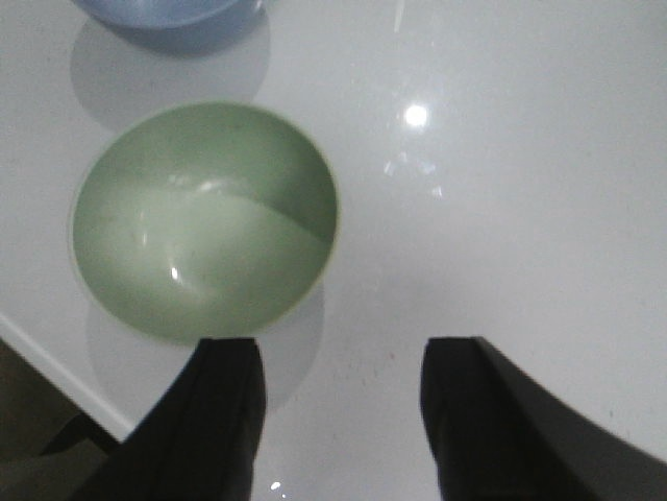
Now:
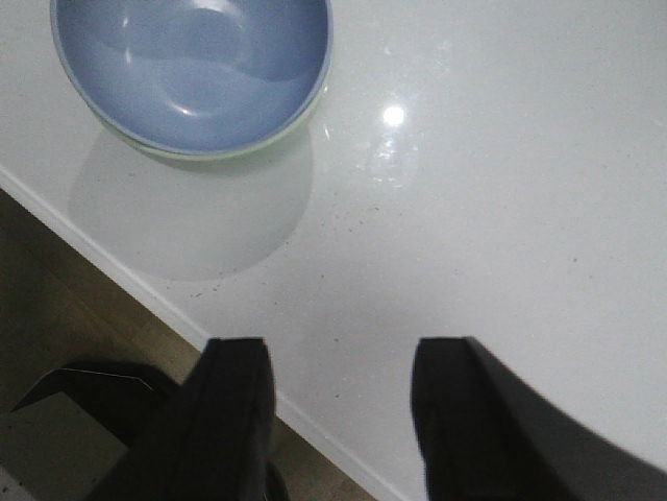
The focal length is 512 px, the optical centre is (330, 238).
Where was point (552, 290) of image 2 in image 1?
hidden
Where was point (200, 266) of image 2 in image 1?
hidden
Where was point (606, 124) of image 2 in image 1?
[644, 250]
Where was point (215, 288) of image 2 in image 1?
hidden
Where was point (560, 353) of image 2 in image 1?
out of view
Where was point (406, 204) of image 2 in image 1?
hidden
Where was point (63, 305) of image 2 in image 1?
hidden
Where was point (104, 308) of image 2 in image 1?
hidden
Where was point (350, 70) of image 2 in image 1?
[361, 194]
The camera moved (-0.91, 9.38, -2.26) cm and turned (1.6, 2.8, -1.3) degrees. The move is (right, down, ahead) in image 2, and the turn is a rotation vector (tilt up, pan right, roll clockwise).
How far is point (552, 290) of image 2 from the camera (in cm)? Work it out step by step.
Match in image 1: hidden, so can't triangulate
Estimated depth: about 30.1 cm
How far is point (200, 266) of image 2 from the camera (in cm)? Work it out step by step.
Match in image 1: hidden, so can't triangulate
Estimated depth: about 29.8 cm
